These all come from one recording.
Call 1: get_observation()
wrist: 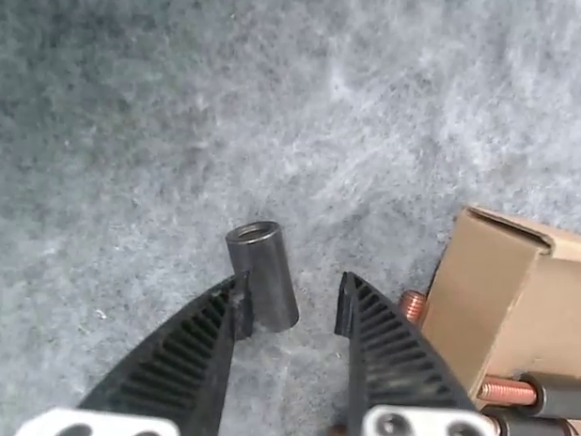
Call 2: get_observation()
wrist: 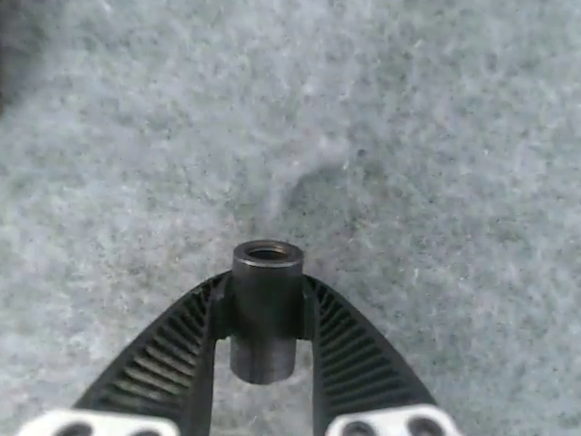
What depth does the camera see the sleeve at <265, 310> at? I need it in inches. In camera coordinates, the sleeve at <265, 310> has a depth of 4.3 inches.
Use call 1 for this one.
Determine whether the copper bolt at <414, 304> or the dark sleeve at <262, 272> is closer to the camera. In the depth comparison of the copper bolt at <414, 304> and the dark sleeve at <262, 272>, the closer one is the dark sleeve.
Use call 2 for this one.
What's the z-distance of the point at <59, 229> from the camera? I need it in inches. In camera coordinates, the point at <59, 229> has a depth of 5.1 inches.
